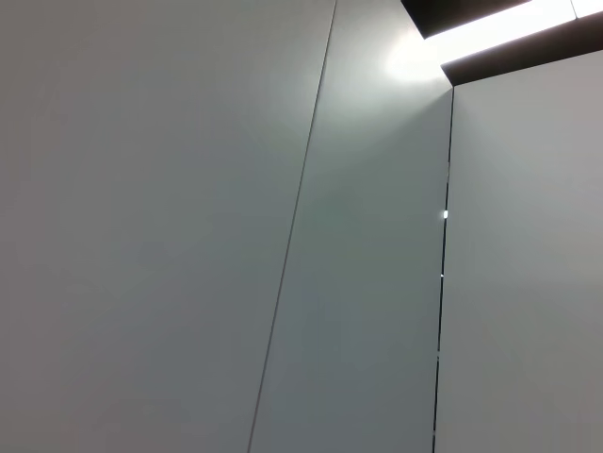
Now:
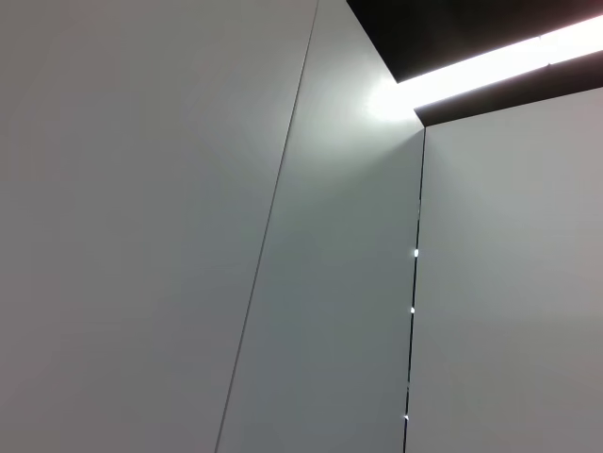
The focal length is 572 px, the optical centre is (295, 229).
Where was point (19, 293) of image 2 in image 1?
[62, 262]
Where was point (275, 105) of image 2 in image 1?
[304, 67]
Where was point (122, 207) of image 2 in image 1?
[157, 175]
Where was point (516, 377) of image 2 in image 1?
[547, 339]
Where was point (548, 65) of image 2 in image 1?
[576, 19]
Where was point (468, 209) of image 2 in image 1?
[499, 171]
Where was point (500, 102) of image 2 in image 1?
[528, 57]
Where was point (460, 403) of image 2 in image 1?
[489, 365]
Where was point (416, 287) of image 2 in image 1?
[445, 250]
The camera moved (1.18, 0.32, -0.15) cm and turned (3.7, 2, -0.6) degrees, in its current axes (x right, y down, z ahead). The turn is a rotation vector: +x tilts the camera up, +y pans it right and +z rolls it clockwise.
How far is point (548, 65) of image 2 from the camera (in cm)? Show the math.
In image 1: (576, 19)
Lens distortion: small
Corrected for the turn = (576, 19) rotated by (-3.7, -2, 0.6) degrees = (548, 66)
Disparity in y = 66 - 65 = 1 px, too small to triangulate
Depth ~ 262.1 cm
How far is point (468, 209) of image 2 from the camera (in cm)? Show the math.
In image 1: (499, 171)
Lens distortion: small
Corrected for the turn = (499, 171) rotated by (-3.7, -2, 0.6) degrees = (476, 211)
Disparity in x = 476 - 468 = 8 px, too small to triangulate
Depth ~ 99.7 cm
